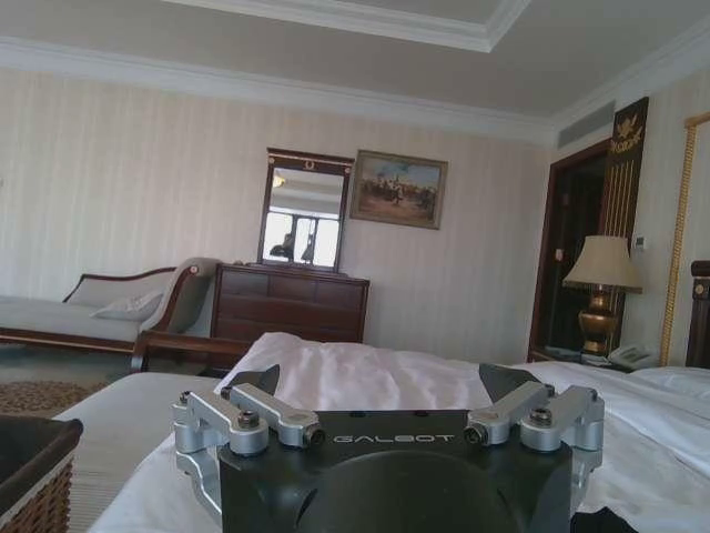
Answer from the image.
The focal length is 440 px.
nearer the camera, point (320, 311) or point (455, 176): point (320, 311)
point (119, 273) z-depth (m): 3.59
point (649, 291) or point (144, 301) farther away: point (144, 301)
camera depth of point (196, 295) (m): 3.22
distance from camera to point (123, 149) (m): 3.59
